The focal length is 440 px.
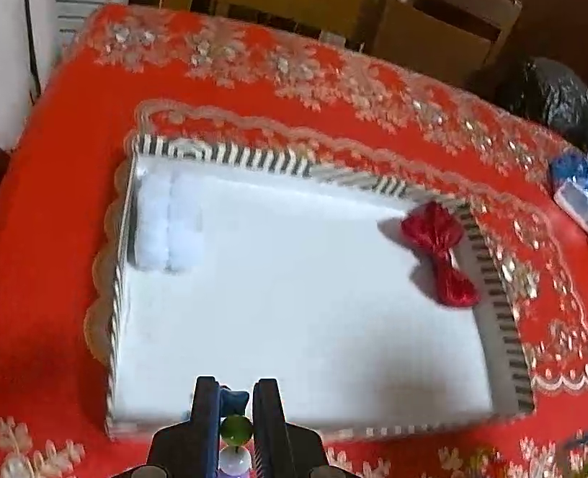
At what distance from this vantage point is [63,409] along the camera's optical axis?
0.737 ft

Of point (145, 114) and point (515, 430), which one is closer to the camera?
point (515, 430)

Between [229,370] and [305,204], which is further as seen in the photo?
[305,204]

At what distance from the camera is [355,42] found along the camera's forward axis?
1.02m

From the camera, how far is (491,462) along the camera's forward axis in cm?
31.1

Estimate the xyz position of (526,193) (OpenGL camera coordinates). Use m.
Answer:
(0.352, 0.075, -0.605)

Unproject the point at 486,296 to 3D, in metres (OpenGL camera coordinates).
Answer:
(0.185, -0.050, -0.396)

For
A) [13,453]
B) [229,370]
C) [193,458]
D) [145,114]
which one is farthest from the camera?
[145,114]

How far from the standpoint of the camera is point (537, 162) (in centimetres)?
69.9

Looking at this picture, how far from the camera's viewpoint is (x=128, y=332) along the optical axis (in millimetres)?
267

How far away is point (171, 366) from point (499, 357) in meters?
0.28

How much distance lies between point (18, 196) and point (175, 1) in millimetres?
872

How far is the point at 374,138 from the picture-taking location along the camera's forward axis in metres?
0.52

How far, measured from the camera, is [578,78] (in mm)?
927

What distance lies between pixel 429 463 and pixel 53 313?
0.951ft

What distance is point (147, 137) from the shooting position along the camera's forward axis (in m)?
0.33

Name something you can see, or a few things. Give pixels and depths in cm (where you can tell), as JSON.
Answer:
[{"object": "red bow", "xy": [441, 257], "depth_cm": 39.5}, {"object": "multicoloured bead bracelet", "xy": [235, 451]}]

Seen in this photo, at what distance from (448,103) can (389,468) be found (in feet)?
1.90
